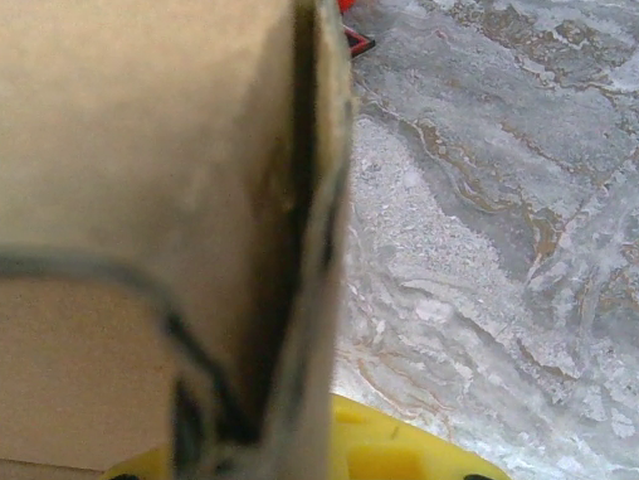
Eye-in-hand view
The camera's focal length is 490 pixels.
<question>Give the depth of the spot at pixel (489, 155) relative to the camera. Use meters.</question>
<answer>Looks like 0.339 meters.</answer>
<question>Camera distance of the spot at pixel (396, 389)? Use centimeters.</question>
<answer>Depth: 33.4 centimeters.</answer>
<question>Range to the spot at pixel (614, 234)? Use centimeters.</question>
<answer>Its depth is about 31.3 centimeters.</answer>
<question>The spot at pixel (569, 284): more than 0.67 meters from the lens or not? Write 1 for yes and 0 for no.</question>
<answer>0</answer>
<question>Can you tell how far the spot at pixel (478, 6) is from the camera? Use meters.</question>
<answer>Close to 0.355 meters.</answer>
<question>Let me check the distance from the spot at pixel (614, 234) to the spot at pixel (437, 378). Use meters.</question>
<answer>Estimated: 0.143 meters.</answer>
